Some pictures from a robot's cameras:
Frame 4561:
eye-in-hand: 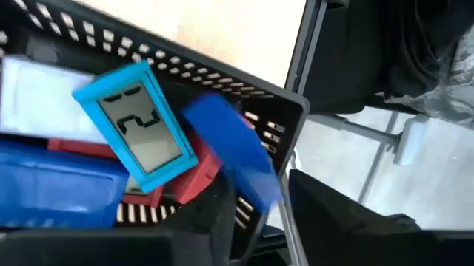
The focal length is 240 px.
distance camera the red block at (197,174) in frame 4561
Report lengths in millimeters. approximately 131 mm
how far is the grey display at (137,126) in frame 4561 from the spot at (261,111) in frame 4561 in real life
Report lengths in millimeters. approximately 77 mm
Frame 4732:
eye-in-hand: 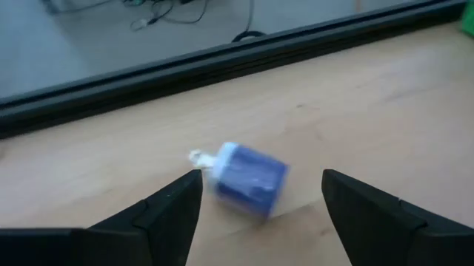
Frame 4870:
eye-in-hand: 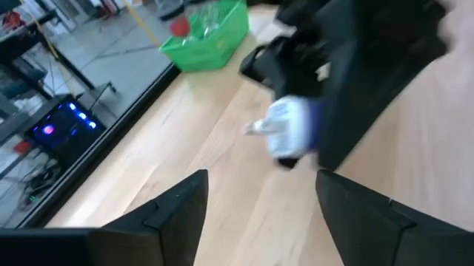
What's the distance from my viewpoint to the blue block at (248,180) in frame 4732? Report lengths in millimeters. approximately 110 mm
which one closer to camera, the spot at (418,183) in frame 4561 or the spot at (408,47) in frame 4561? the spot at (408,47) in frame 4561
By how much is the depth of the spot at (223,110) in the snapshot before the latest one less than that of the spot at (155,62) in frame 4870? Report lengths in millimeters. 2781 mm
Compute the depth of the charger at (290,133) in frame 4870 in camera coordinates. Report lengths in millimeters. approximately 118 mm
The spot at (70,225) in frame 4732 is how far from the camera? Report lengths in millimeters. approximately 128 mm
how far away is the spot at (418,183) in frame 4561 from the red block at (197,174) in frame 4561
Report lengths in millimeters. approximately 2201 mm
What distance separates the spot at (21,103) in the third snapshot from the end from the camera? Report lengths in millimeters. approximately 109 mm
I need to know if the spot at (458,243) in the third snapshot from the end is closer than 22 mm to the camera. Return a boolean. false
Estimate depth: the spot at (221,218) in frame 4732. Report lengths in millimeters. approximately 129 mm
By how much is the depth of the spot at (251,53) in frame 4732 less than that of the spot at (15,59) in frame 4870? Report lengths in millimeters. 1958 mm
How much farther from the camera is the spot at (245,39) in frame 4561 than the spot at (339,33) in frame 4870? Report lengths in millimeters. 54 mm
